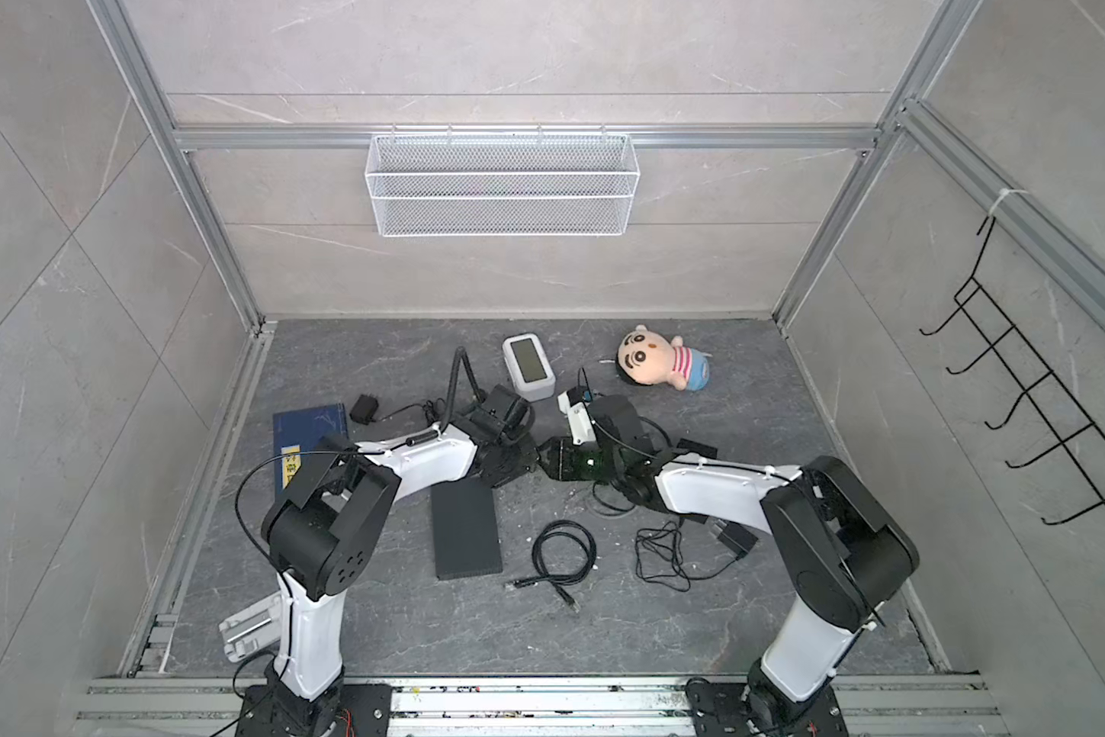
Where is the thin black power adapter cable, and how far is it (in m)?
(659, 551), 0.897 m
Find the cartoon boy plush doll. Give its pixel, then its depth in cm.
(644, 356), 105.3 cm
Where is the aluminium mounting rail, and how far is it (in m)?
(467, 716), 0.760 m
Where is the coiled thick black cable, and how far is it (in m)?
(557, 526), 0.921 m
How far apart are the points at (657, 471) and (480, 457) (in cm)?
22.2
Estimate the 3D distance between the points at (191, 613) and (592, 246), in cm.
95.1
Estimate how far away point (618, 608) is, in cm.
84.2
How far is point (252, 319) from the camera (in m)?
1.243
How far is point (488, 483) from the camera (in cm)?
88.8
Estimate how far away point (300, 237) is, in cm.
110.5
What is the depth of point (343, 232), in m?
1.097
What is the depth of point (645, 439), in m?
0.758
